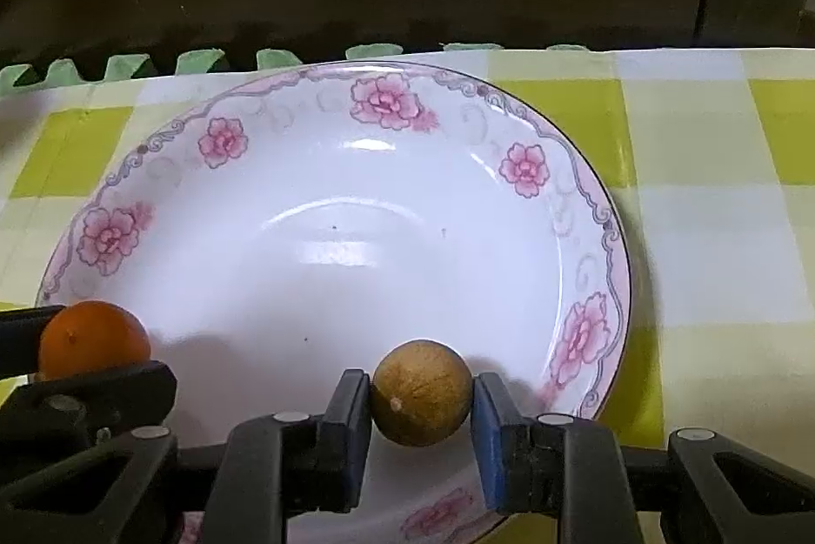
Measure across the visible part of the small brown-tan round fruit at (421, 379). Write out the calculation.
Real size ~ 2.4 cm
Edges: (421, 339), (421, 446)
Size in pixels = 446 - 339 = 107 px
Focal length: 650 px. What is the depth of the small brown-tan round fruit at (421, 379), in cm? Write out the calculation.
Depth = focal length * real size / size in pixels = 650 * 2.4 / 107 = 14.6 cm
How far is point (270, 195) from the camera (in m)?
0.24
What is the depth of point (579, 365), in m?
0.16
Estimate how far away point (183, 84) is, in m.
0.30
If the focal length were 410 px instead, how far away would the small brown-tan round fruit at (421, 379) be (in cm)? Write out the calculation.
Depth = focal length * real size / size in pixels = 410 * 2.4 / 107 = 9.2 cm
